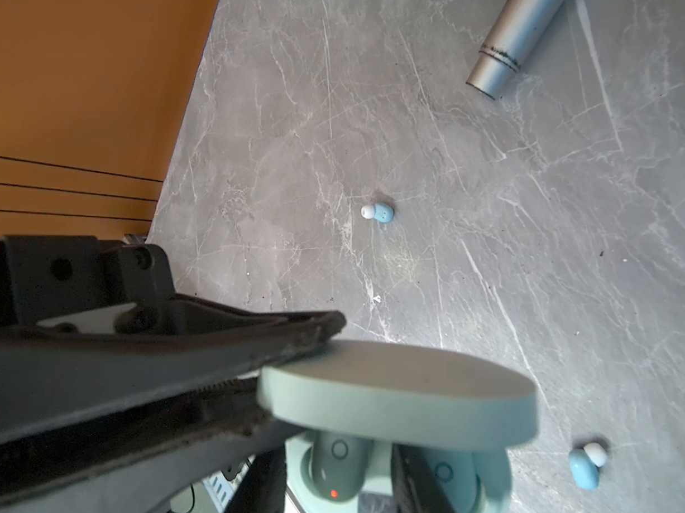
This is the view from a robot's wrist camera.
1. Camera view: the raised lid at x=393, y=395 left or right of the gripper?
right
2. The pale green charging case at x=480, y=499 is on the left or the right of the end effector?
right
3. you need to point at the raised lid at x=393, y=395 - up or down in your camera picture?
up
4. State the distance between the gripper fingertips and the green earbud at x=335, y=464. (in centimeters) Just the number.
0.3
